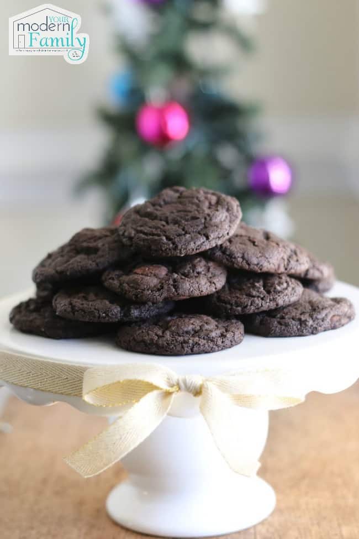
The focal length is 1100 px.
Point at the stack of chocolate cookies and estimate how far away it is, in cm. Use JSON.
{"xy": [181, 281], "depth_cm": 62.5}
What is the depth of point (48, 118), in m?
1.38
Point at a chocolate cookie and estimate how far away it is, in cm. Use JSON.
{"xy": [180, 335], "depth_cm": 62.0}
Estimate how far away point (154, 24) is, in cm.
108.6
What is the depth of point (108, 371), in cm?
60.4
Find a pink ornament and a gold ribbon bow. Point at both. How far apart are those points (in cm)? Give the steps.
Pink ornament: pixel (162, 123), depth ≈ 104.6 cm
Gold ribbon bow: pixel (158, 402), depth ≈ 61.1 cm
Gap across the image ≈ 21.1 cm
Depth gap = 104.6 - 61.1 = 43.5 cm
Distance = sqrt(gap across the image^2 + depth gap^2) = sqrt(21.1^2 + 43.5^2) = 48.3 cm
